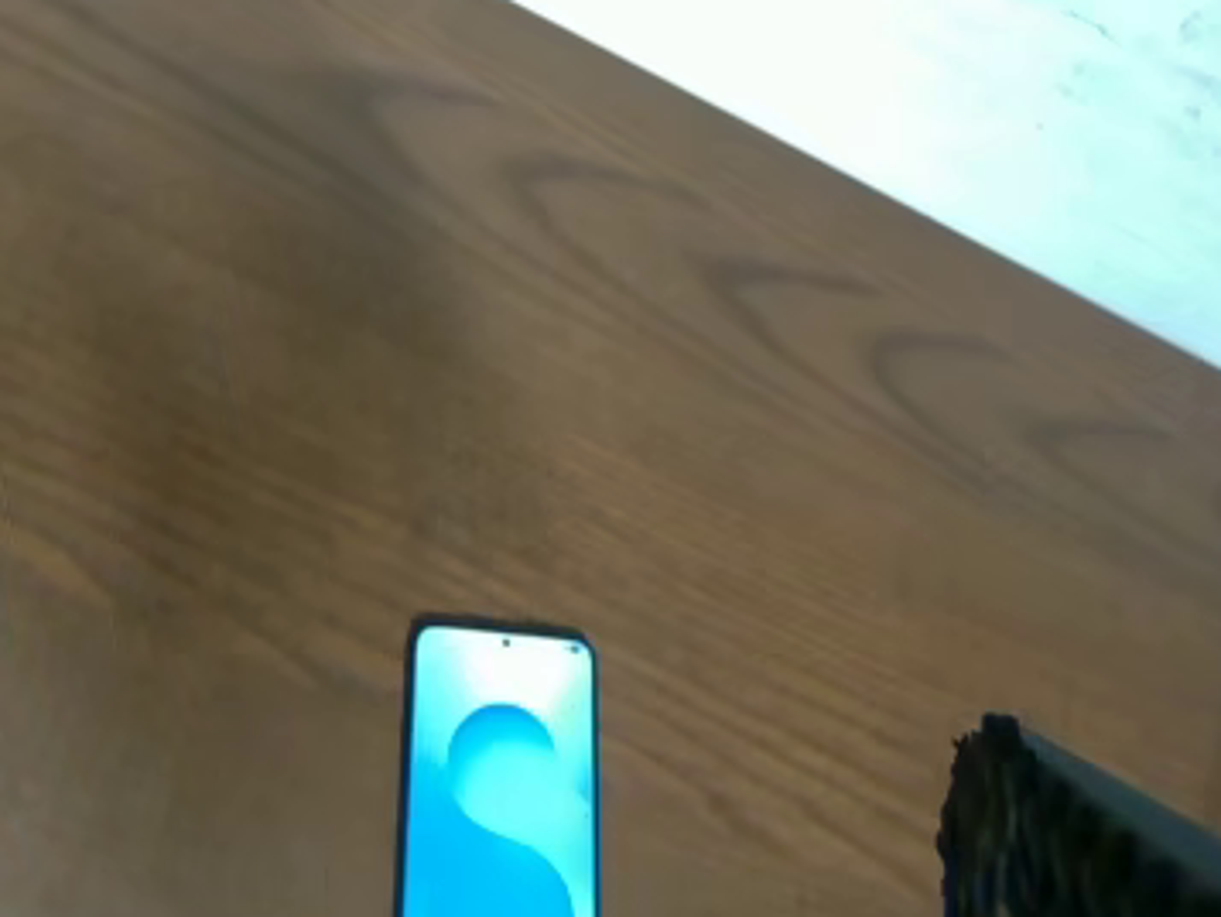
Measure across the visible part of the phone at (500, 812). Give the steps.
Physical size ~ 7.4 cm
Edge pixels: (401, 812), (596, 812)
Apparent size = 596 - 401 = 195 px
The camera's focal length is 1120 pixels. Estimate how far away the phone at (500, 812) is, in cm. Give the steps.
Distance from the camera = focal length * physical size / apparent size = 1120 * 7.4 / 195 = 42.5 cm
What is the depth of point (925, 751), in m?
0.48
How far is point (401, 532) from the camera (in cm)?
43.5
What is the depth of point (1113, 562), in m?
0.56
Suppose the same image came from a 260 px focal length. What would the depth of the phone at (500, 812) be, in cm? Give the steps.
Distance from the camera = focal length * physical size / apparent size = 260 * 7.4 / 195 = 9.9 cm
